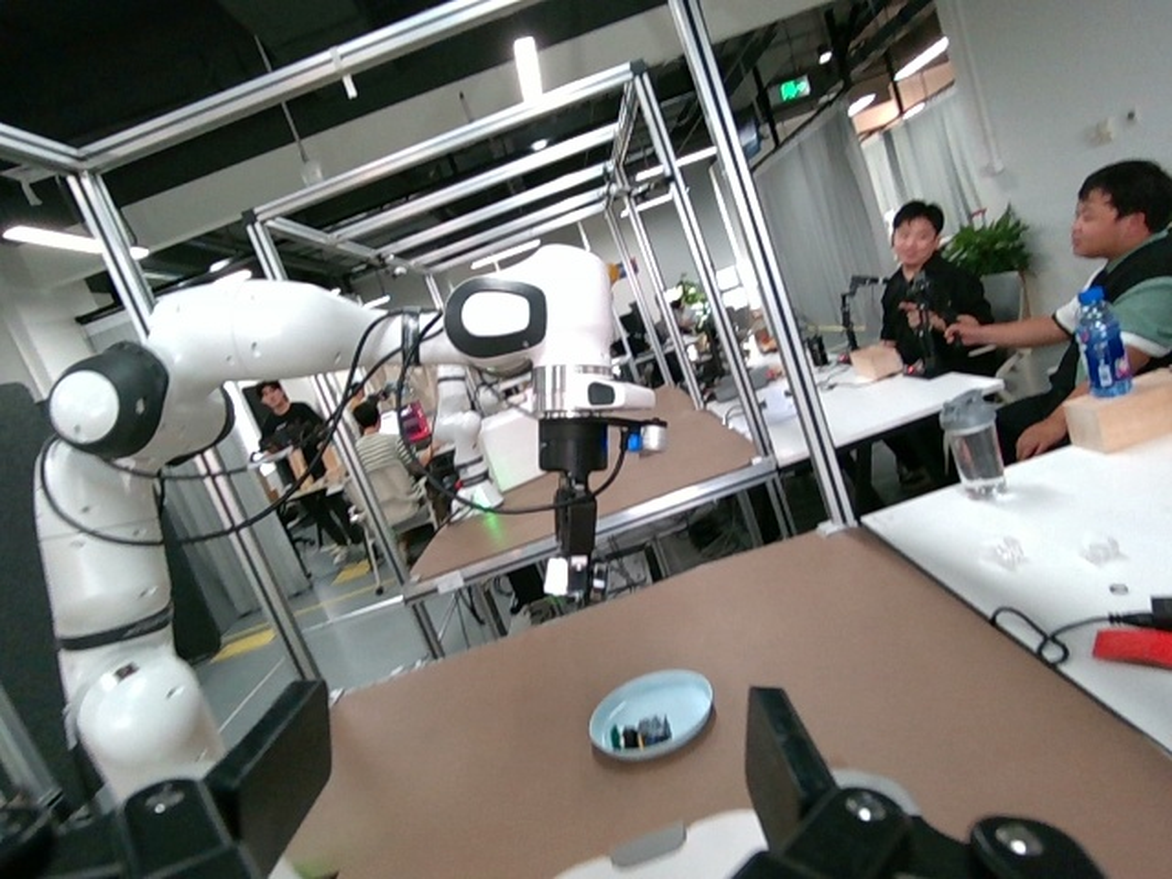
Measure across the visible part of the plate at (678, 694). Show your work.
Actual span ≈ 18.3 cm
Edge pixels: (590, 736), (711, 695)
Span in the image = √((711 − 590)² + (736 − 695)²) = 128 px
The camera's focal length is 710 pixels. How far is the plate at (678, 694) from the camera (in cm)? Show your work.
Depth = focal length × actual span / span in the image = 710 × 18.3 / 128 = 101.5 cm
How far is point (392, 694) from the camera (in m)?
1.430
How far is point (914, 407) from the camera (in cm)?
229.3
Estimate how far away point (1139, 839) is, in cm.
60.0
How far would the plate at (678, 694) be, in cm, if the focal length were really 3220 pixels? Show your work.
Depth = focal length × actual span / span in the image = 3220 × 18.3 / 128 = 460.4 cm
